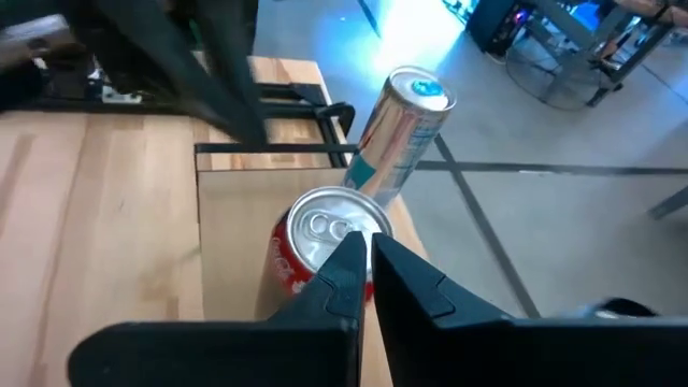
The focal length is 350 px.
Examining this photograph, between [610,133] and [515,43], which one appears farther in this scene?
[515,43]

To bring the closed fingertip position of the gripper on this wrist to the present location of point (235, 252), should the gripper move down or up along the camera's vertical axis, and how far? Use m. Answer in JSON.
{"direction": "down", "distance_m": 0.031}

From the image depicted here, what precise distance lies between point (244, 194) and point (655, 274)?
2.443m

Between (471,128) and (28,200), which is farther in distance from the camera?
(471,128)

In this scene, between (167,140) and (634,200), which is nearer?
(167,140)

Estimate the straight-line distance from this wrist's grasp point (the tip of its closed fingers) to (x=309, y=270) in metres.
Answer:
0.054

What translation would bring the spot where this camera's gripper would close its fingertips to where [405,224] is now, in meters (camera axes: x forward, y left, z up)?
(0.236, -0.053, -0.015)

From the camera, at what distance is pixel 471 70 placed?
9.574 feet

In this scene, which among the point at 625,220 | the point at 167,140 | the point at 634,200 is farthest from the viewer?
the point at 634,200

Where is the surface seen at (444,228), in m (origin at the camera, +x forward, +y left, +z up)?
(1.724, -0.508, -0.189)

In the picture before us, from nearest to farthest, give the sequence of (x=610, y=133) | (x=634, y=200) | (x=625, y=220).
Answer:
(x=625, y=220), (x=634, y=200), (x=610, y=133)

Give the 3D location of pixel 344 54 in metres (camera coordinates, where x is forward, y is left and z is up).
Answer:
(2.553, -0.021, 0.994)

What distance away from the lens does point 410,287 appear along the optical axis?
7.0cm

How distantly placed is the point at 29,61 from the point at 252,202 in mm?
186

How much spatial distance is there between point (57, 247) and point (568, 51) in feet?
11.443

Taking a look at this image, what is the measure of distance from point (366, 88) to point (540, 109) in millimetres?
1506

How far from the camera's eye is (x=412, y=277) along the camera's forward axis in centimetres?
7.4

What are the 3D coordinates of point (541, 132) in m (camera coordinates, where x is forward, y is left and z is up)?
(2.553, -1.469, 0.422)

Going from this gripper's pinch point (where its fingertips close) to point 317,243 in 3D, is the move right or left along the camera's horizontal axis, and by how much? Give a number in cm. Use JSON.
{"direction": "left", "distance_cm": 2.2}

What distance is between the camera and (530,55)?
306.2 cm

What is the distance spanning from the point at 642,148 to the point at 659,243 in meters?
1.118

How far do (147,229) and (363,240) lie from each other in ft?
1.349

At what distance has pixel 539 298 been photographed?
1.600 metres

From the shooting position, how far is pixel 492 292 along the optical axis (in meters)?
1.554

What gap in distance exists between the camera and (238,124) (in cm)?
13.3

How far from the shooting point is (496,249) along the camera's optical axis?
1.718m

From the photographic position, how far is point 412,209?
1.749 m
